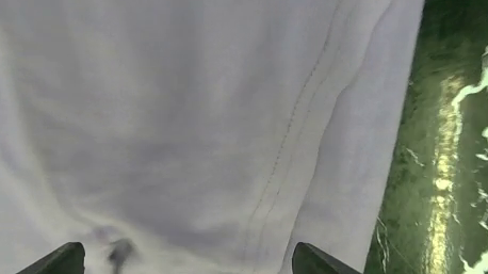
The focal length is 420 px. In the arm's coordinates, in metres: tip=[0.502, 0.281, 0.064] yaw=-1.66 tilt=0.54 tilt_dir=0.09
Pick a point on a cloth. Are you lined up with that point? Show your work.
Cloth: at (189, 99)
Spot straight below the gripper: (199, 204)
Error right in the image ≈ -0.004 m
Error up in the image ≈ 0.049 m
Image right, in the arm's axes = (cos(yaw), sin(yaw)) = (cos(-1.66), sin(-1.66)) = (-0.089, -0.996)
Image up, in the arm's axes = (-sin(yaw), cos(yaw)) = (0.996, -0.089)
Move = error right * image right + error up * image up = -0.004 * (-0.089, -0.996) + 0.049 * (0.996, -0.089) = (0.049, 0.000) m
New position = tip + move = (0.502, 0.281) + (0.049, 0.000) = (0.551, 0.281) m
Distance to move = sqrt(0.049^2 + 0.000^2) = 0.049 m
Lined up (within 0.02 m)? 0.049 >= 0.02, so no
